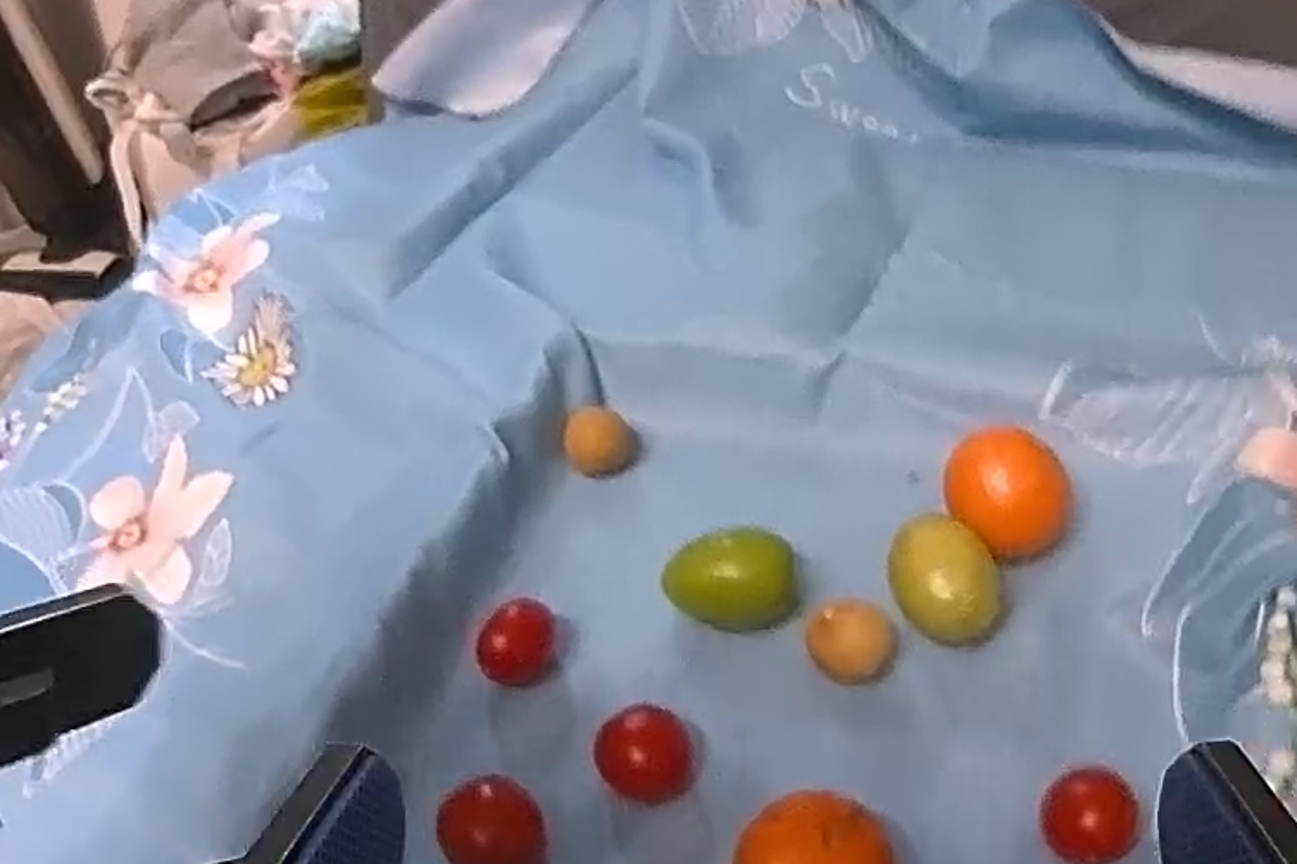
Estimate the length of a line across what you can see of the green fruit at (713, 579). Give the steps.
True size ≈ 4.4 cm
Edge pixels: (663, 579), (797, 579)
Size in the image = 797 - 663 = 134 px
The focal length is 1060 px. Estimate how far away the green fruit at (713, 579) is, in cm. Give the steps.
Depth = focal length * true size / size in the image = 1060 * 4.4 / 134 = 34.8 cm
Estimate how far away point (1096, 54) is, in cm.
57.2
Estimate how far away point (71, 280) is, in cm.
118.5
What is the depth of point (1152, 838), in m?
0.28
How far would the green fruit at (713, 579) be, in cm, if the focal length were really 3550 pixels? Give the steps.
Depth = focal length * true size / size in the image = 3550 * 4.4 / 134 = 116.6 cm
